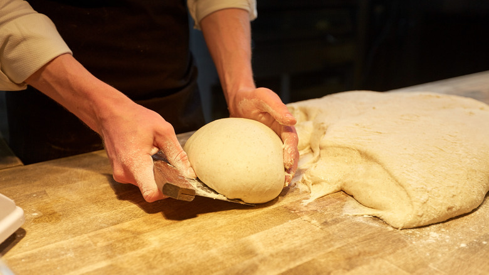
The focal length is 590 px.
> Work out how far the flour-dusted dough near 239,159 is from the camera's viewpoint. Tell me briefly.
0.891 m, roughly.
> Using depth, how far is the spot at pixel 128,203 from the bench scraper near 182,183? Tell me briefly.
Around 0.131 m, point to point.
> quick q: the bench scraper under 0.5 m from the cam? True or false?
False.
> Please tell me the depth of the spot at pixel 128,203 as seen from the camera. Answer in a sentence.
It's roughly 0.924 m from the lens.
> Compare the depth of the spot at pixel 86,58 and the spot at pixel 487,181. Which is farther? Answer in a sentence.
The spot at pixel 86,58 sits farther back.
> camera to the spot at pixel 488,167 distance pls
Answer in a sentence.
The depth is 0.956 m.
